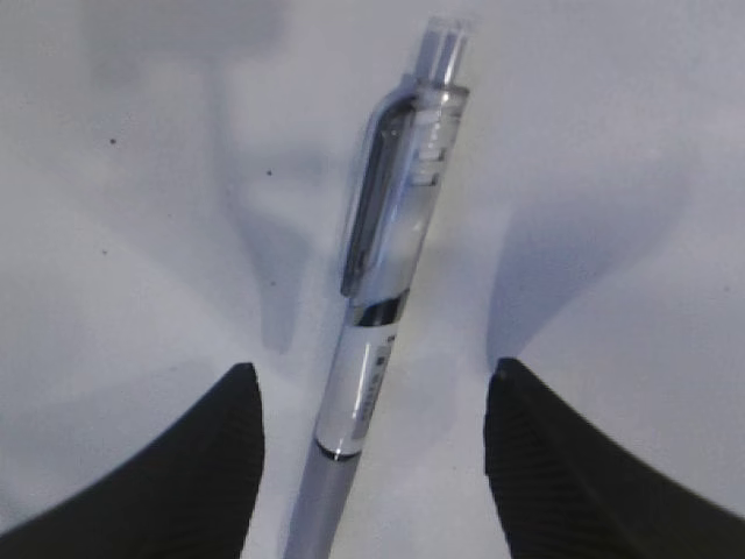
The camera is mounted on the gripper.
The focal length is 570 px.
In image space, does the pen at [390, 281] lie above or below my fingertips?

above

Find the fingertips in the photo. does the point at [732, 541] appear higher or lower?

lower

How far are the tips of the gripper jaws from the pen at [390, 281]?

2.1 cm

